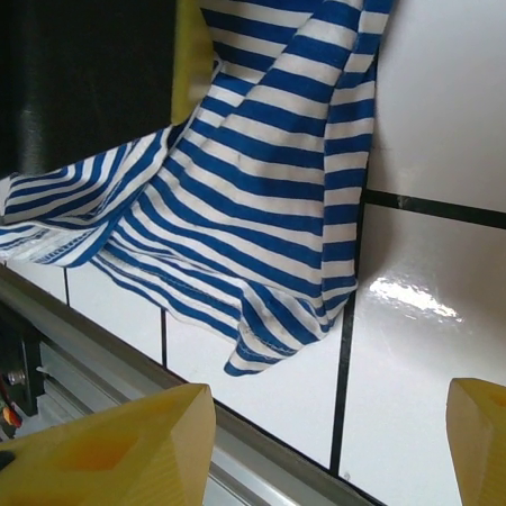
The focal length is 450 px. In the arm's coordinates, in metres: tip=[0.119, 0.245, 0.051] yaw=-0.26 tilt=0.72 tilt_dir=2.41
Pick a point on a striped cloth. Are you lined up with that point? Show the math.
Striped cloth: pixel (220, 216)
Spot straight below the gripper: (419, 343)
Offset right in the image ≈ -0.069 m
Offset up in the image ≈ 0.033 m
Image right, in the arm's axes = (cos(yaw), sin(yaw)) = (cos(-0.26), sin(-0.26)) = (0.966, -0.257)
Image up, in the arm's axes = (-sin(yaw), cos(yaw)) = (0.257, 0.966)
Move = offset right × image right + offset up × image up = -0.069 × (0.966, -0.257) + 0.033 × (0.257, 0.966) = (-0.058, 0.050) m
Target = tip + move = (0.119, 0.245) + (-0.058, 0.050) = (0.061, 0.295) m
Distance to move = √((-0.058)² + 0.050²) = 0.077 m
Lined up (within 0.02 m)? 0.077 ≥ 0.02, so no
